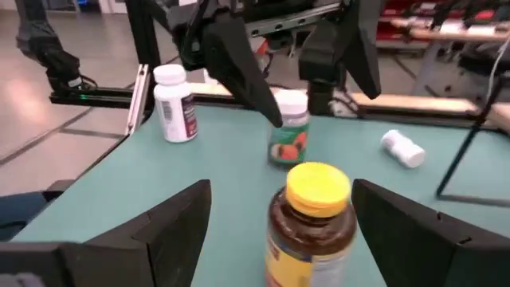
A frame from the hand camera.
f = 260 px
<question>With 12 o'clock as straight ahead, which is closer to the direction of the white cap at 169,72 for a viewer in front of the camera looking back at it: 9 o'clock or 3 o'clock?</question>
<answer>3 o'clock</answer>
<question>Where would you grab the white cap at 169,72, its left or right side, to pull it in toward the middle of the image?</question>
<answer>right</answer>
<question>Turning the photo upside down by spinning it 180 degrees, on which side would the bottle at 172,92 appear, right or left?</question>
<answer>right</answer>
